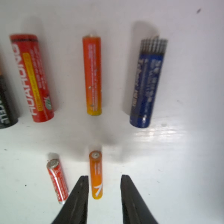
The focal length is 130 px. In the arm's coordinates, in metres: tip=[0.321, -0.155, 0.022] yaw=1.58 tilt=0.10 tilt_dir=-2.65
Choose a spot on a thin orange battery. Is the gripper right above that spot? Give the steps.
Thin orange battery: at (96, 174)
Spot straight below the gripper: (106, 166)
Gap right in the image ≈ -0.008 m
Gap up in the image ≈ 0.000 m
Image right, in the arm's axes = (cos(yaw), sin(yaw)) = (cos(1.58), sin(1.58)) = (-0.009, 1.000)
Image up, in the arm's axes = (-sin(yaw), cos(yaw)) = (-1.000, -0.009)
Move = gap right × image right + gap up × image up = -0.008 × (-0.009, 1.000) + 0.000 × (-1.000, -0.009) = (0.000, -0.008) m
Target = tip + move = (0.321, -0.155) + (0.000, -0.008) = (0.321, -0.163) m
Distance to move = √(0.000² + (-0.008)²) = 0.008 m
Lined up (within 0.02 m)? 0.008 < 0.02, so yes
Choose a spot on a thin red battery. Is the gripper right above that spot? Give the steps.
Thin red battery: at (58, 181)
Spot straight below the gripper: (106, 166)
Gap right in the image ≈ -0.041 m
Gap up in the image ≈ -0.010 m
Image right, in the arm's axes = (cos(yaw), sin(yaw)) = (cos(1.58), sin(1.58)) = (-0.009, 1.000)
Image up, in the arm's axes = (-sin(yaw), cos(yaw)) = (-1.000, -0.009)
Move = gap right × image right + gap up × image up = -0.041 × (-0.009, 1.000) + (-0.010) × (-1.000, -0.009) = (0.010, -0.041) m
Target = tip + move = (0.321, -0.155) + (0.010, -0.041) = (0.331, -0.196) m
Distance to move = √(0.010² + (-0.041)²) = 0.042 m
Lined up (within 0.02 m)? 0.042 ≥ 0.02, so no
